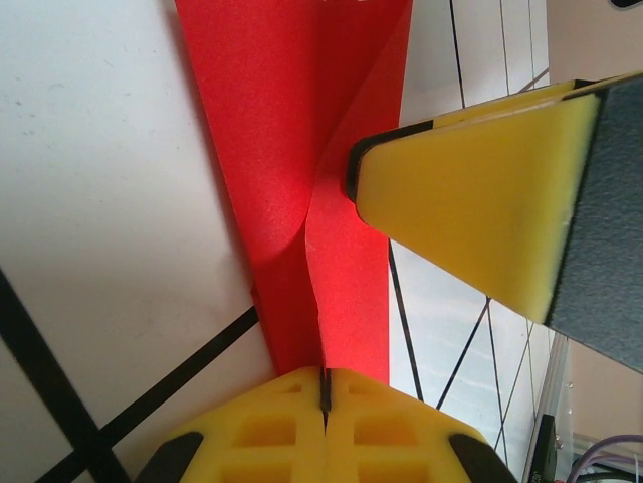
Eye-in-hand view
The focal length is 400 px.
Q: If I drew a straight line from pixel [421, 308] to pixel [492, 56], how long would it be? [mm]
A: 171 mm.
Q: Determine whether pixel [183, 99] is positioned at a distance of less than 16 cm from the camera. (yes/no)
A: Yes.
